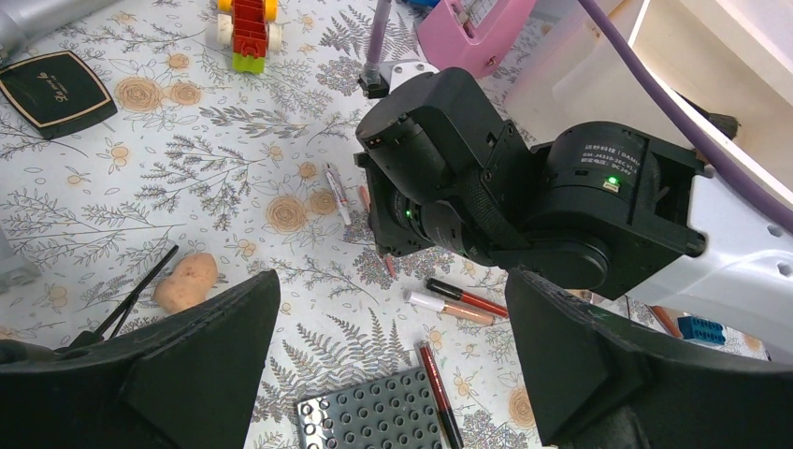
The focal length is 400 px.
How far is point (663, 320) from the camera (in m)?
0.560
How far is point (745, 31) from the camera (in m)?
0.384
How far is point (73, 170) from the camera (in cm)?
34.4
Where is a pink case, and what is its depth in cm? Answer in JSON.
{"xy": [469, 47], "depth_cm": 50.9}
